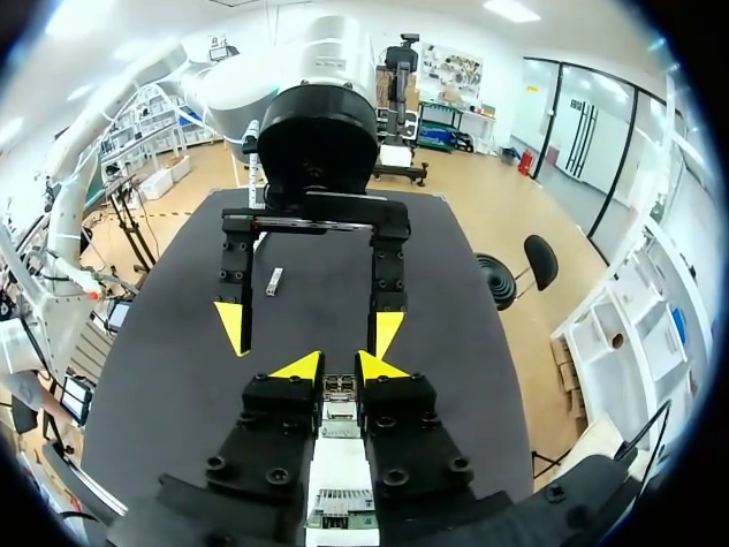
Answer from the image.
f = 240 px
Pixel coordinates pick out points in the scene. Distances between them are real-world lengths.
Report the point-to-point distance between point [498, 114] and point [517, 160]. ~91 centimeters.
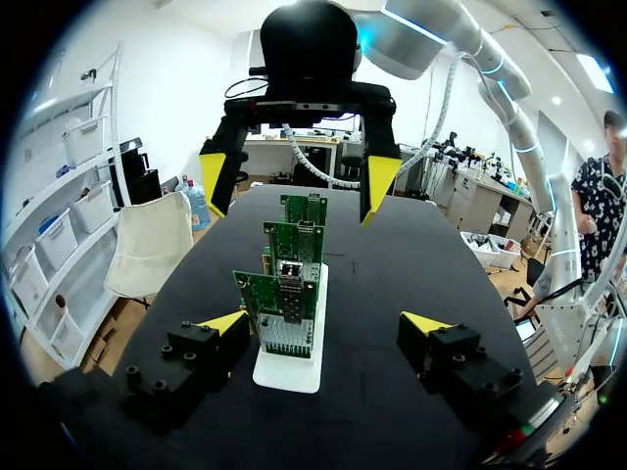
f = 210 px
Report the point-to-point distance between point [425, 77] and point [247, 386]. ~348 centimeters.
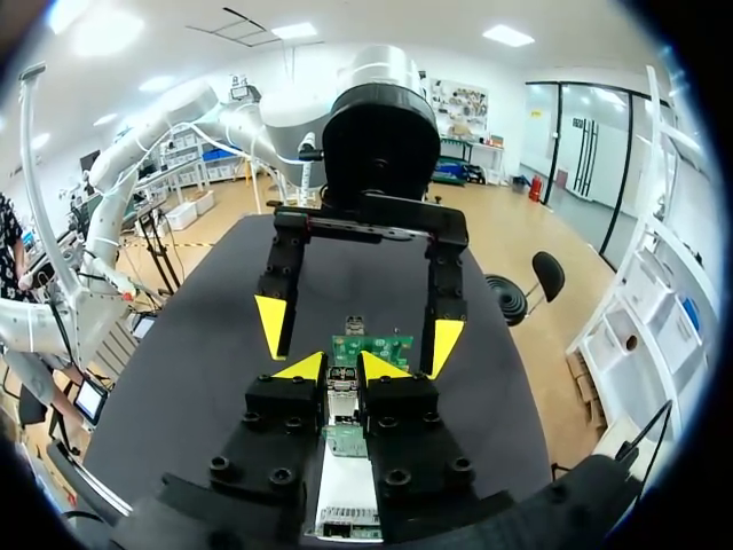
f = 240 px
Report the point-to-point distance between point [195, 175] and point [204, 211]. ~179 centimeters.
